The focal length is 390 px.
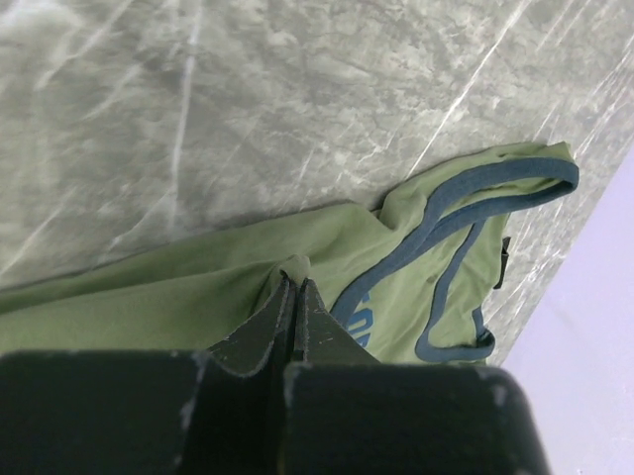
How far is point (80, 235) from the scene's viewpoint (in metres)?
0.148

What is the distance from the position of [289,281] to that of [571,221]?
452 millimetres

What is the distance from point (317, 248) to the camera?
0.216 m

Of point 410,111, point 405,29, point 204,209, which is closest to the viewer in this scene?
point 204,209

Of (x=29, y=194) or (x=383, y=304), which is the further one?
(x=383, y=304)

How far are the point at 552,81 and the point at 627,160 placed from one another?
278 mm

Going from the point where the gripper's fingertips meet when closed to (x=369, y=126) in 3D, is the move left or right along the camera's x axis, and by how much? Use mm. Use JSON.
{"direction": "right", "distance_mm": 35}

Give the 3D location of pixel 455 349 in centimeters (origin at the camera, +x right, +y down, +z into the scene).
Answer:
(13.9, 10.9, 38.3)

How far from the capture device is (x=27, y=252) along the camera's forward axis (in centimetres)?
14.0

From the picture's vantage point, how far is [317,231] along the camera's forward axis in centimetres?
20.9

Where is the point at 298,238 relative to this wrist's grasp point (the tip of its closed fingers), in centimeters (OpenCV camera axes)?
(-0.3, -1.8, 5.6)

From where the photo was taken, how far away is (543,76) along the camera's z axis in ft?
0.946

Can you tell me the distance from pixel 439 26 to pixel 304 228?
131 millimetres

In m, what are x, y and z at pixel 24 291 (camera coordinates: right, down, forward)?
(-0.109, 0.019, 0.144)

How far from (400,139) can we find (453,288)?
0.167m

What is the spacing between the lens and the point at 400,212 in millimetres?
231

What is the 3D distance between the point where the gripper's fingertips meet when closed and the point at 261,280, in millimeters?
49

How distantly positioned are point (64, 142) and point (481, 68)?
0.767 feet

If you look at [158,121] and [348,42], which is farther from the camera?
[348,42]

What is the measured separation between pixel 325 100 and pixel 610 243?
1.589ft

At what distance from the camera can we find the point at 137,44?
0.132 m

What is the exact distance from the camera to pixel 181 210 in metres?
0.168

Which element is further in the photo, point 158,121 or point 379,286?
point 379,286

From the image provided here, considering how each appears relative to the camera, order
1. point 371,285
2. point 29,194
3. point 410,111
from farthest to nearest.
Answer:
1. point 371,285
2. point 410,111
3. point 29,194

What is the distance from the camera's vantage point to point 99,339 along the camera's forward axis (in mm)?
160

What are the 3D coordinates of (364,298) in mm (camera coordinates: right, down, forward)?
(33, 40, 265)

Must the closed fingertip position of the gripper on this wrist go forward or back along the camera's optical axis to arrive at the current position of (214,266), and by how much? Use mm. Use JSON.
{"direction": "forward", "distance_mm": 35}
